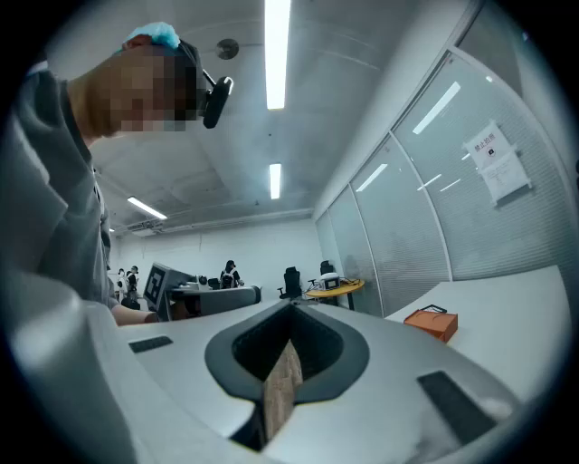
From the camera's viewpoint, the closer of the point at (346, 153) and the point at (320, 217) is the point at (346, 153).
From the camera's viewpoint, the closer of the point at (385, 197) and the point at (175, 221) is the point at (385, 197).
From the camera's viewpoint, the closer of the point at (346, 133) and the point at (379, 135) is the point at (379, 135).
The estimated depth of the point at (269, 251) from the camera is 4.1 metres.
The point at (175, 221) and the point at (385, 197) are 5.4 metres apart.
